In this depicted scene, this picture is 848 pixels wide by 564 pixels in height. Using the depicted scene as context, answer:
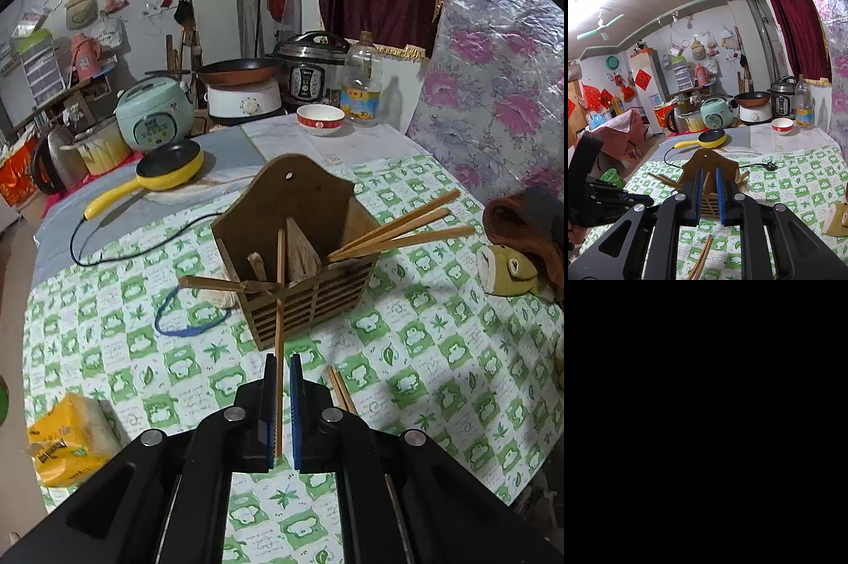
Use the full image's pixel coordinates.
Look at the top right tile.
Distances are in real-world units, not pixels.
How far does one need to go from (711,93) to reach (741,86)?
0.575 metres

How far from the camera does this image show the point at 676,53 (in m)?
2.040

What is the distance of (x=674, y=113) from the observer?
3.421 feet

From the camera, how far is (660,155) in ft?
2.479

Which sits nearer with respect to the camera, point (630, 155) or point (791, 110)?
point (791, 110)

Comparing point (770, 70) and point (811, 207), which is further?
point (770, 70)

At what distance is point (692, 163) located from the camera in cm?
32.0

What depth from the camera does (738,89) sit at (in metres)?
2.232

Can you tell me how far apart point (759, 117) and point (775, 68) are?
5.298 ft

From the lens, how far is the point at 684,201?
0.256 feet

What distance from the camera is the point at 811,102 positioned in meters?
0.511

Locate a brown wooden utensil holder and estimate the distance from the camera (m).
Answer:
(708, 159), 0.303 m

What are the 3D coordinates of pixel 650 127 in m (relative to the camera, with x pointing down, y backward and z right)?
(-0.263, -2.704, -1.250)

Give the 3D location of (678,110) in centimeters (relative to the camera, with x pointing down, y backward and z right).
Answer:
(-24.0, -104.2, -23.5)

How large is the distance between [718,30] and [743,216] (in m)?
2.552

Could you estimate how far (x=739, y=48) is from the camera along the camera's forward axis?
1809mm

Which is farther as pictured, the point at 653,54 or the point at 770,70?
the point at 653,54

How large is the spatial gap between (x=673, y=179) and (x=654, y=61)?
8.013 ft
